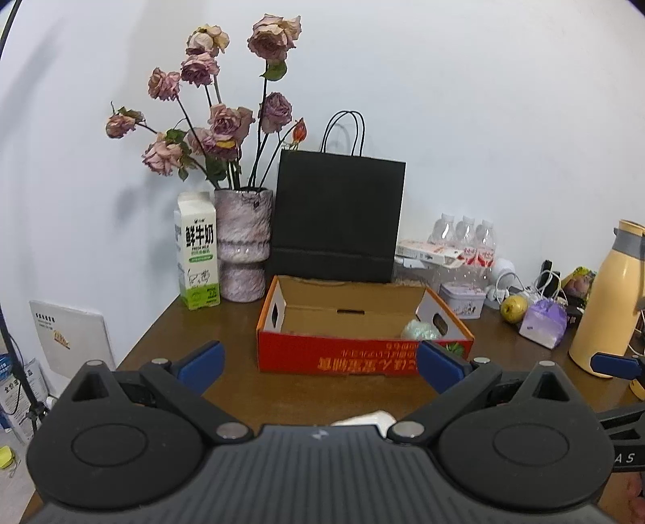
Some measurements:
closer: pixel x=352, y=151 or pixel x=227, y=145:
Pixel x=227, y=145.
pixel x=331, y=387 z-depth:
40 cm.
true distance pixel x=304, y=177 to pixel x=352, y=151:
16 cm.
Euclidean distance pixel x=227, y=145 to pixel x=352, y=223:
28 cm.
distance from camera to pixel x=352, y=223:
60 cm.
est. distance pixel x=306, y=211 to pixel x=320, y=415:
39 cm.
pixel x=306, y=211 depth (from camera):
59 cm.
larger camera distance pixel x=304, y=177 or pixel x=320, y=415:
Pixel x=304, y=177.
